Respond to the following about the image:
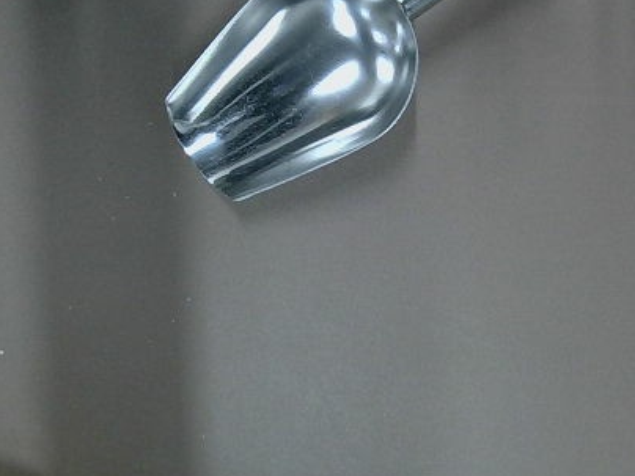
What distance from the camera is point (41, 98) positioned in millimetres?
422

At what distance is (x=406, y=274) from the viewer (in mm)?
430

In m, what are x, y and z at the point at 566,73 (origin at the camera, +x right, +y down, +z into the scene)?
(0.142, -0.094, 0.409)

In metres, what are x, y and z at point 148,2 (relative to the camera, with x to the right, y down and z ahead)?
(-0.095, -0.133, 0.412)

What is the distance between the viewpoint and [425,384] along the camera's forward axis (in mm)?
440

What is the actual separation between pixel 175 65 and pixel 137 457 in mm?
238

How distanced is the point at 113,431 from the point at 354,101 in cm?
24.8

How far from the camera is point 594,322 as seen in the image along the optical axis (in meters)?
0.430

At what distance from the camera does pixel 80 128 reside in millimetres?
424

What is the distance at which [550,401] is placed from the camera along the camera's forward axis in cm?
43.8

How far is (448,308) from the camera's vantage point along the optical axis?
432mm

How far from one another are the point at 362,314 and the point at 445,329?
5.1 centimetres

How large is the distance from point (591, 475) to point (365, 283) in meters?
0.186

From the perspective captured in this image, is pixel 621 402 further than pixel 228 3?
Yes

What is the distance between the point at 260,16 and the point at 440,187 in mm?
140

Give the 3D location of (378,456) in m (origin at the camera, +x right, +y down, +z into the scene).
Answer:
(0.037, 0.134, 0.447)

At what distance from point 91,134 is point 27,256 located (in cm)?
8.3

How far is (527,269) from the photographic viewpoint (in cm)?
42.7

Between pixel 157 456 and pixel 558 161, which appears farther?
pixel 157 456

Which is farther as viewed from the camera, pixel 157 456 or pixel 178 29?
pixel 157 456

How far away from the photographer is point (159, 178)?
427 mm
